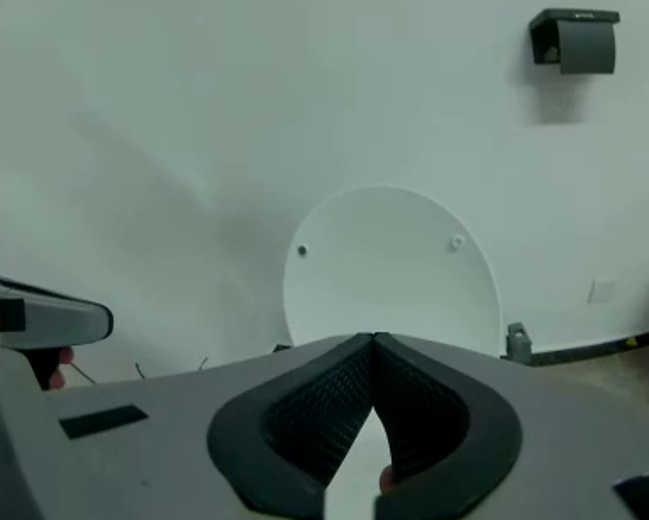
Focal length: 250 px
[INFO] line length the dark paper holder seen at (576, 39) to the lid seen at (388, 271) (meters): 0.553
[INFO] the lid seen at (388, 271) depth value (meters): 0.387
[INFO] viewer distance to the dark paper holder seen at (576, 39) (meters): 0.202
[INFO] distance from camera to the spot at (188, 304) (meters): 0.843
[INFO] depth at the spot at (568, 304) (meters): 0.560
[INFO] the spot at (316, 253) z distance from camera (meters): 0.428
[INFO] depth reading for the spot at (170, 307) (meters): 0.793
